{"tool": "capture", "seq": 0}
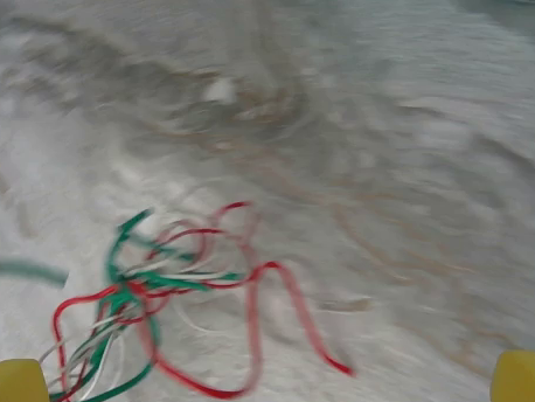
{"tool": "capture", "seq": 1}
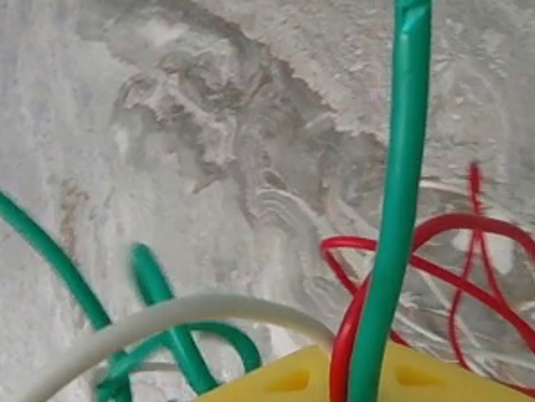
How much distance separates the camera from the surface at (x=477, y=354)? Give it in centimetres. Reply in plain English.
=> The camera is separated from the surface at (x=477, y=354) by 20.4 centimeters.
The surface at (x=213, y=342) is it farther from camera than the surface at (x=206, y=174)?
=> No.
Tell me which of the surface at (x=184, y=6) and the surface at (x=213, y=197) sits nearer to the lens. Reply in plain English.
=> In this photo, of the surface at (x=184, y=6) and the surface at (x=213, y=197), the one closer to the camera is the surface at (x=213, y=197).
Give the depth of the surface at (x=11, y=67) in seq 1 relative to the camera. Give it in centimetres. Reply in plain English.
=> Measured from the camera, the surface at (x=11, y=67) in seq 1 is 46.1 centimeters away.
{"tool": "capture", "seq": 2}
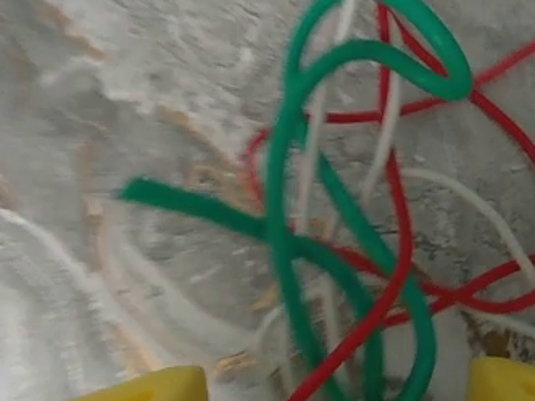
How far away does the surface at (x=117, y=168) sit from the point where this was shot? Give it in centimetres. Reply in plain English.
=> From the lens, the surface at (x=117, y=168) is about 13.0 centimeters away.
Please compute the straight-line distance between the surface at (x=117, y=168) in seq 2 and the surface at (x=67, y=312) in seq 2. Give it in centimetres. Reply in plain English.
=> The vector from the surface at (x=117, y=168) in seq 2 to the surface at (x=67, y=312) in seq 2 has a length of 3.0 centimeters.
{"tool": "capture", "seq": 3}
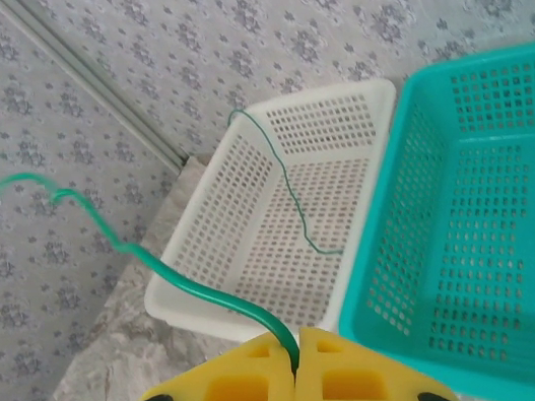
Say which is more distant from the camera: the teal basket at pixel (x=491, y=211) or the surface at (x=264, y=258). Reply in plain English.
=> Of the teal basket at pixel (x=491, y=211) and the surface at (x=264, y=258), the more distant from the viewpoint is the surface at (x=264, y=258).
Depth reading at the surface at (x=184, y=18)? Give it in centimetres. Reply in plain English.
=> The surface at (x=184, y=18) is at a depth of 57.0 centimeters.
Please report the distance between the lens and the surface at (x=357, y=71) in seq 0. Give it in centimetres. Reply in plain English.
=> The depth at the surface at (x=357, y=71) in seq 0 is 24.4 centimeters.
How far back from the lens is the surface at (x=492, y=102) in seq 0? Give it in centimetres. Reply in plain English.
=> By my estimate, the surface at (x=492, y=102) in seq 0 is 21.0 centimeters from the camera.
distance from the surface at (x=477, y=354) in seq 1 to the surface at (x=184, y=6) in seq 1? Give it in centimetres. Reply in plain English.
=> The 3D distance between the surface at (x=477, y=354) in seq 1 and the surface at (x=184, y=6) in seq 1 comes to 24.7 centimeters.
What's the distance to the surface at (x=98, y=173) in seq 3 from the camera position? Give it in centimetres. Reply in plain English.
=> The surface at (x=98, y=173) in seq 3 sits 77.5 centimeters from the camera.
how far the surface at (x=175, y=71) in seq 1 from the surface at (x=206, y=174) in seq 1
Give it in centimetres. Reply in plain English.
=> distance from the surface at (x=175, y=71) in seq 1 to the surface at (x=206, y=174) in seq 1 is roughly 7.2 centimeters
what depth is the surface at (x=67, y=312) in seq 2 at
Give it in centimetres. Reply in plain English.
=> The depth at the surface at (x=67, y=312) in seq 2 is 13.1 centimeters.
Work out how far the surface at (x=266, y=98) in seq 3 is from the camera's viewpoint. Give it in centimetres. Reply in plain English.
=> The surface at (x=266, y=98) in seq 3 is at a depth of 64.2 centimeters.
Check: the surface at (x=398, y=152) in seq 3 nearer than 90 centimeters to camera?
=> Yes.
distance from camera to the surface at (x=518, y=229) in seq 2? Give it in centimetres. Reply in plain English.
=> In camera coordinates, the surface at (x=518, y=229) in seq 2 has a depth of 10.6 centimeters.
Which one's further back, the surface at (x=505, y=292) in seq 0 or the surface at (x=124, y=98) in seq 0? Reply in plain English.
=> Given the surface at (x=505, y=292) in seq 0 and the surface at (x=124, y=98) in seq 0, the farther one from the lens is the surface at (x=124, y=98) in seq 0.
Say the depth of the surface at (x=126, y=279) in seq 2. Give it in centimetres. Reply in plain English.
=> The surface at (x=126, y=279) in seq 2 appears at a camera distance of 12.8 centimeters.
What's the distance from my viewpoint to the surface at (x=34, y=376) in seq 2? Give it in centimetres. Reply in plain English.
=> Seen from the camera, the surface at (x=34, y=376) in seq 2 lies at a depth of 13.2 centimeters.
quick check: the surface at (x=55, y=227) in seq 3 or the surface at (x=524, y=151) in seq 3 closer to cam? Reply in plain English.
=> Of the surface at (x=55, y=227) in seq 3 and the surface at (x=524, y=151) in seq 3, the one in front from the camera's view is the surface at (x=524, y=151) in seq 3.
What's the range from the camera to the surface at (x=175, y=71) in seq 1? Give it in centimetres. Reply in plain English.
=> The image puts the surface at (x=175, y=71) in seq 1 at a depth of 35.2 centimeters.
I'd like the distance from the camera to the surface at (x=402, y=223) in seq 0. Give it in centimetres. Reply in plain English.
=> In camera coordinates, the surface at (x=402, y=223) in seq 0 has a depth of 21.2 centimeters.
